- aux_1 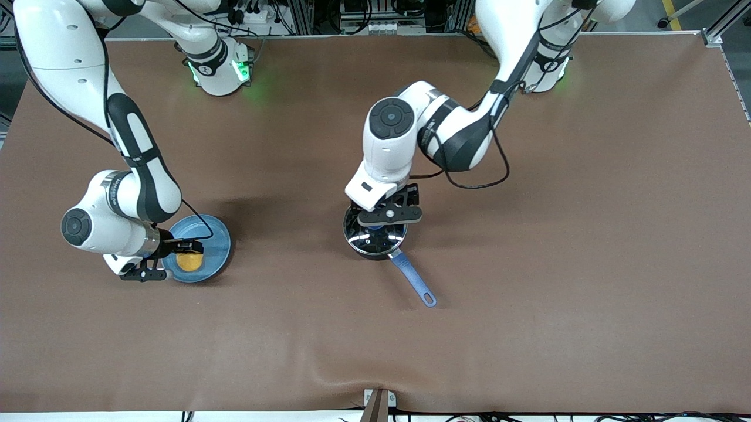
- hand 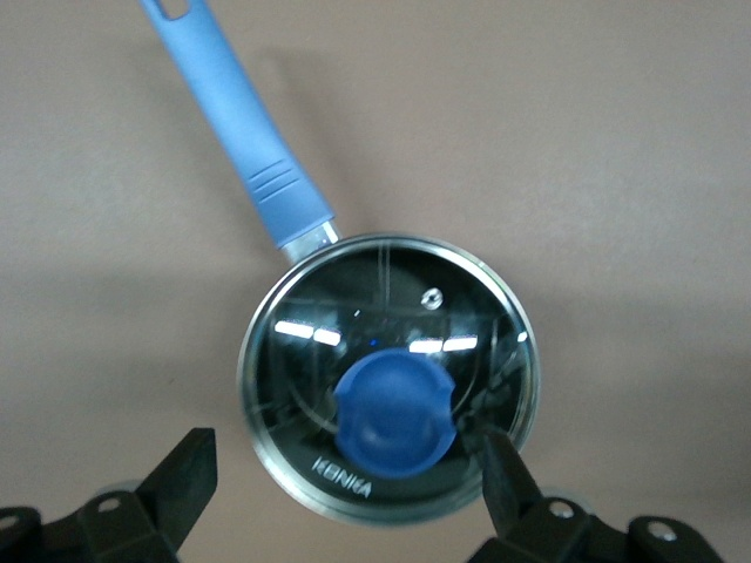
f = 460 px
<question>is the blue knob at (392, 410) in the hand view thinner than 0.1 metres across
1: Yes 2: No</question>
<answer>1</answer>
